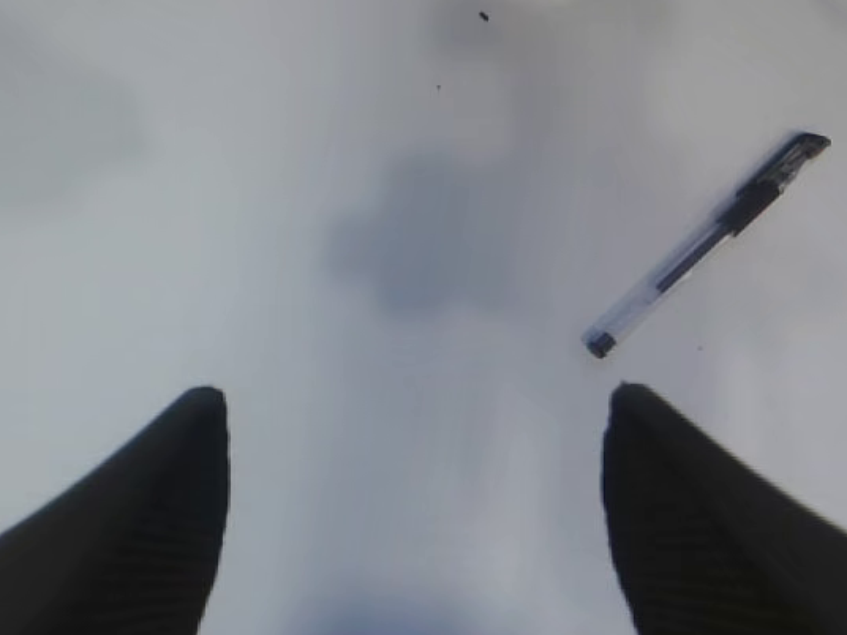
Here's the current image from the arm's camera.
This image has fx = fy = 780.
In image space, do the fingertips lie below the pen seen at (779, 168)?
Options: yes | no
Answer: yes
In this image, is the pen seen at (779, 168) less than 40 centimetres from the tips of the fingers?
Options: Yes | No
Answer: Yes
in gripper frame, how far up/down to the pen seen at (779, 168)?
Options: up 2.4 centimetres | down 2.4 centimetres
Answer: down 2.4 centimetres
